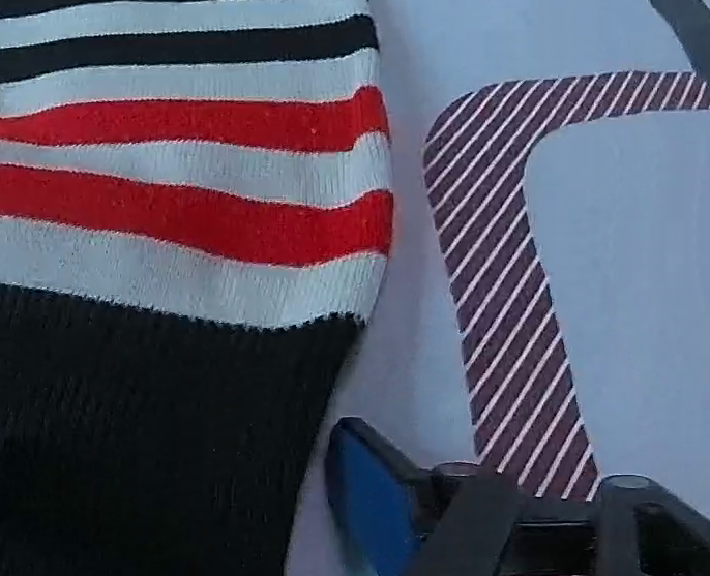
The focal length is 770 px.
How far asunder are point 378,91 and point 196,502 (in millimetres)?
133

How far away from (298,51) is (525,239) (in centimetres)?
9.5

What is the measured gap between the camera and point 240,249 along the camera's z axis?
187 millimetres

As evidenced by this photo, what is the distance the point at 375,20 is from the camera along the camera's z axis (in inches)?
10.06

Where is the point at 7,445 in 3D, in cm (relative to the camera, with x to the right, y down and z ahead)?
(-7.1, 3.4, 14.7)

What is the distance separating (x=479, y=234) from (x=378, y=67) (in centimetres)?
6.8

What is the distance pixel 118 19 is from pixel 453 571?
226mm

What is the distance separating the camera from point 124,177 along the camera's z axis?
198 mm

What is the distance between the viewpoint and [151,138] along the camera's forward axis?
0.209 metres

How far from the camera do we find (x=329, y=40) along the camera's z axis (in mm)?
242

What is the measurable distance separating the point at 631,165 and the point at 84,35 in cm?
18.2

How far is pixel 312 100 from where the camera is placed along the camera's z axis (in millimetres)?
223

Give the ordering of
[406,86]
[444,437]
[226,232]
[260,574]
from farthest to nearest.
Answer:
[406,86]
[226,232]
[444,437]
[260,574]

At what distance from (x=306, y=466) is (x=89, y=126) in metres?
0.121

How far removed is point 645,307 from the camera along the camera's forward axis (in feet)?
0.630

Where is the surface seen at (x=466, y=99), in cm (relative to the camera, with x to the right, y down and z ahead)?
(3.6, -5.7, 23.4)

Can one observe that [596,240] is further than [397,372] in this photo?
Yes

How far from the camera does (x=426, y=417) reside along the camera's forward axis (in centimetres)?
16.9

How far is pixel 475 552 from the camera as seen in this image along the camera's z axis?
3.17 inches

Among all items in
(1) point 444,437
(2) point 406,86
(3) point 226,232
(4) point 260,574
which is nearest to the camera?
(4) point 260,574

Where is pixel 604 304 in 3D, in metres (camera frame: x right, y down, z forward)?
(0.064, 0.005, 0.191)

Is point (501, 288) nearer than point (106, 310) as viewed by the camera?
No

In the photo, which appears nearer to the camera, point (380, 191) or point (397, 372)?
point (397, 372)
